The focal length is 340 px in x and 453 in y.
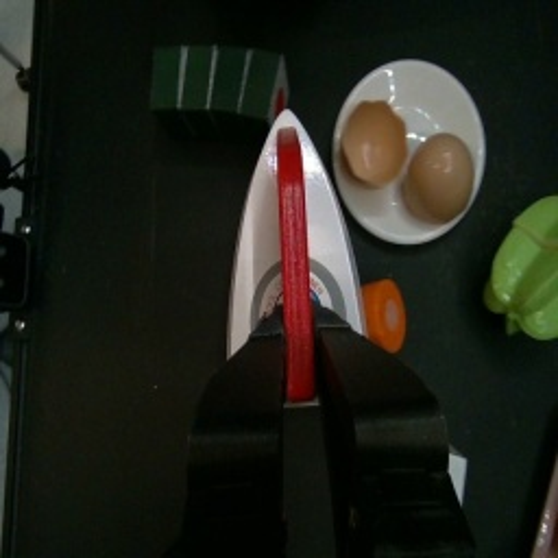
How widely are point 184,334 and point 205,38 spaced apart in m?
0.183

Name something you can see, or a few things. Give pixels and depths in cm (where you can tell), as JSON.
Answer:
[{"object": "iron", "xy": [286, 219]}, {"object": "white plate", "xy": [408, 149]}, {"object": "green pepper", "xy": [526, 267], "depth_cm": 19.2}, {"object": "green striped block", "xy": [214, 81], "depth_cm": 22.9}]

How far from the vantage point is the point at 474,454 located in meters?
0.218

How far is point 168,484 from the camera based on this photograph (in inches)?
9.65

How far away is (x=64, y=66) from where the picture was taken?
0.989 ft

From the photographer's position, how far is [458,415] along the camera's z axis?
0.726 feet

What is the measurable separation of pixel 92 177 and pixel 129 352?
11.5 cm

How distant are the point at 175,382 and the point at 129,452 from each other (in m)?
0.052

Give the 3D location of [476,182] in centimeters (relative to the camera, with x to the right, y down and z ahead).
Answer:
(13.0, -4.8, 22.6)

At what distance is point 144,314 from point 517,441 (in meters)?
0.265

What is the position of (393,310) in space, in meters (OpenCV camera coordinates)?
(0.070, 0.016, 0.212)

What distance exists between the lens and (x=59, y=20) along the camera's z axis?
308 millimetres

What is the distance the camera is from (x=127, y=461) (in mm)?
251

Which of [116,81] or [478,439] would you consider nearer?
[478,439]

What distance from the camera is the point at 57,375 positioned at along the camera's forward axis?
266mm

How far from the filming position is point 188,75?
0.764 ft
